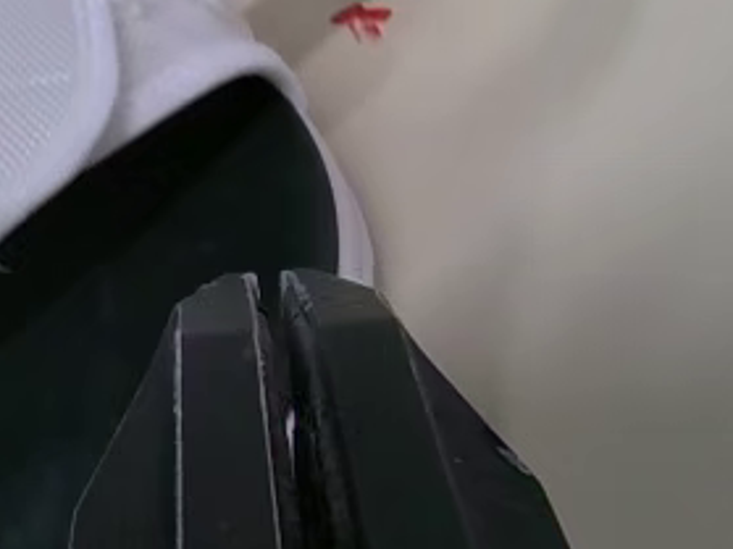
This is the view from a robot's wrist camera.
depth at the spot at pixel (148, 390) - 7.4 cm
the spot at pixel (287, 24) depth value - 22.3 cm
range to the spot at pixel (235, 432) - 7.0 cm
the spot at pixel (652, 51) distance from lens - 19.7 cm
